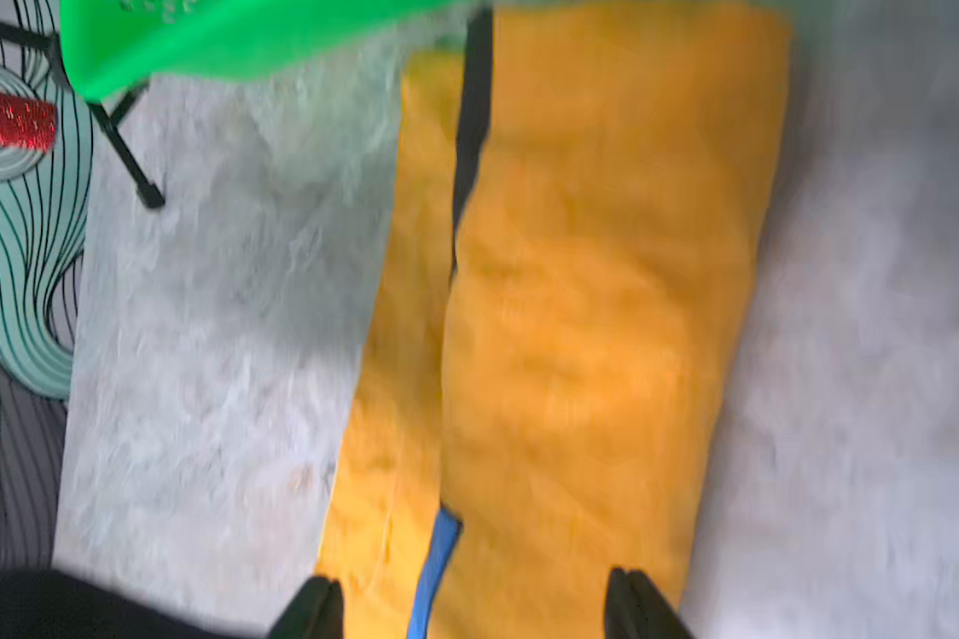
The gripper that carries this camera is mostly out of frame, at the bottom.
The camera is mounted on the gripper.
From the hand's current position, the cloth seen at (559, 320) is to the right.
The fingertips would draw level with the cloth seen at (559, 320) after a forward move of 8 centimetres.
